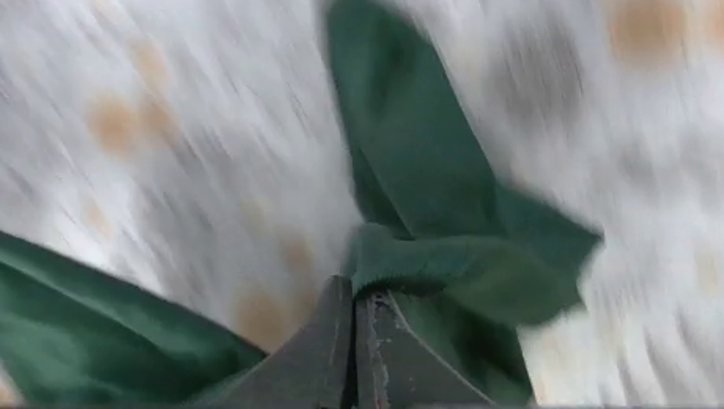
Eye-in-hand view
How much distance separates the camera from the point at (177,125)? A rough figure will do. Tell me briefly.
Roughly 48 cm.
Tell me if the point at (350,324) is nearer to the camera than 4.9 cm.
no
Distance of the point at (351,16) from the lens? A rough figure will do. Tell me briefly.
I'd say 42 cm.
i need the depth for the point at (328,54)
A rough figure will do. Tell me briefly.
43 cm or so.
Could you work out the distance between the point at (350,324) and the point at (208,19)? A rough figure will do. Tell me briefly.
Roughly 40 cm.
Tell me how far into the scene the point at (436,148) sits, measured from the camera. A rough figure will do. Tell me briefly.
Approximately 39 cm.
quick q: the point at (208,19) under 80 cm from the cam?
yes
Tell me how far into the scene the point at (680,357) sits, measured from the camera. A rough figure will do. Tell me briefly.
The depth is 35 cm.
